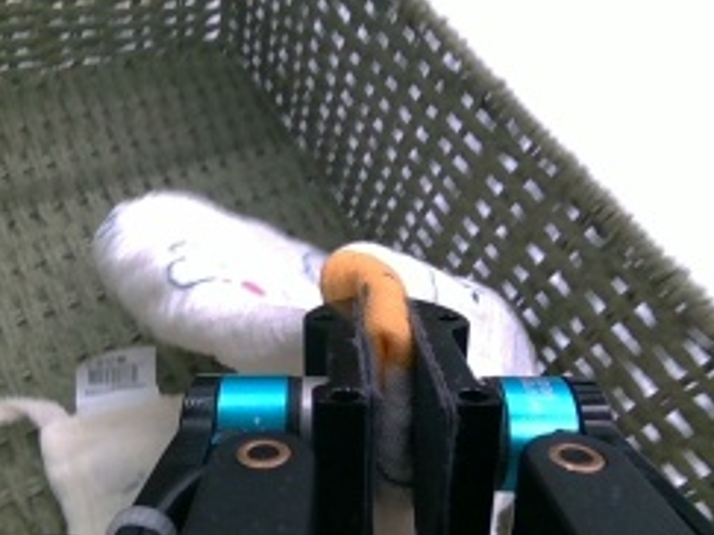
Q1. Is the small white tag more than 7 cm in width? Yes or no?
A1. no

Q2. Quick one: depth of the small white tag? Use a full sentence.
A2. The depth of the small white tag is 24.3 cm.

